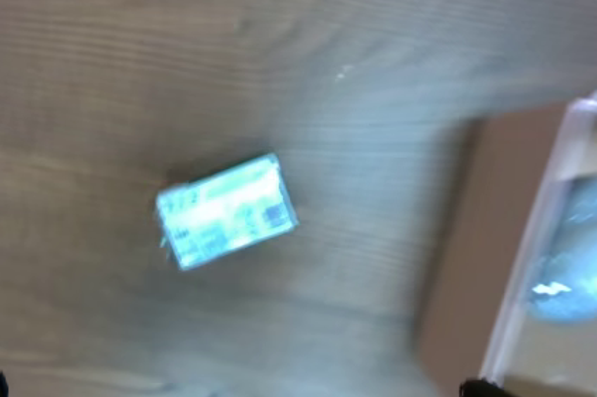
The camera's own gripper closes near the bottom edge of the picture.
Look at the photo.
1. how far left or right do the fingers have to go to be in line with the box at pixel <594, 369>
27.5 cm right.
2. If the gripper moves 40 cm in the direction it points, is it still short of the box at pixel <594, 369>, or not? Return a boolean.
False
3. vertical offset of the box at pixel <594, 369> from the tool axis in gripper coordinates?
17.3 cm down.
